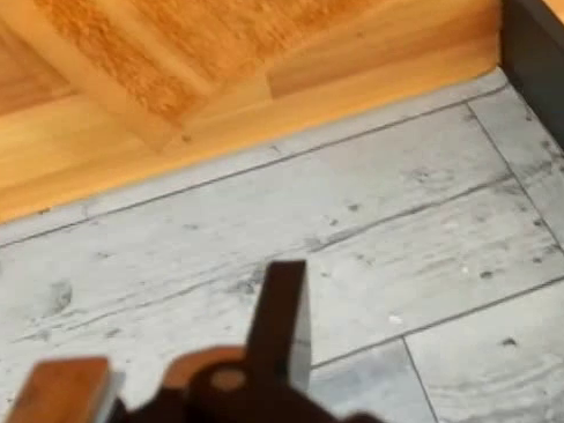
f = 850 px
Along the camera's viewing axis, the spot at (136, 21) is 30.2 cm out.
The spot at (467, 221) appears at a camera distance of 31.3 cm.
The straight-line distance between the spot at (134, 127) and the spot at (108, 353) is 8.3 cm.
The distance between the lens and the spot at (112, 60) is 30.8 cm.
